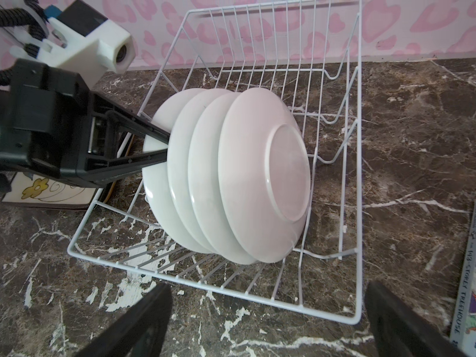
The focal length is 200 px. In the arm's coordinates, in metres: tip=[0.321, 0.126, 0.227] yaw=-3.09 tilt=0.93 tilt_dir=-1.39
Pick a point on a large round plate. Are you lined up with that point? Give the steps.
Large round plate: pixel (154, 174)
Spot straight below the gripper: (291, 285)
Offset right in the image ~ -0.112 m
Offset up in the image ~ 0.091 m
Image right, in the arm's axes = (cos(yaw), sin(yaw)) = (cos(-3.09), sin(-3.09)) = (-0.999, -0.052)
Image up, in the arm's axes = (-sin(yaw), cos(yaw)) = (0.052, -0.999)
Move = offset right * image right + offset up * image up = -0.112 * (-0.999, -0.052) + 0.091 * (0.052, -0.999) = (0.117, -0.085) m
Goal = tip + move = (0.321, 0.126) + (0.117, -0.085) = (0.438, 0.041) m
Length of the move = sqrt(0.117**2 + (-0.085)**2) = 0.145 m
Lined up (within 0.02 m)? 0.145 >= 0.02, so no
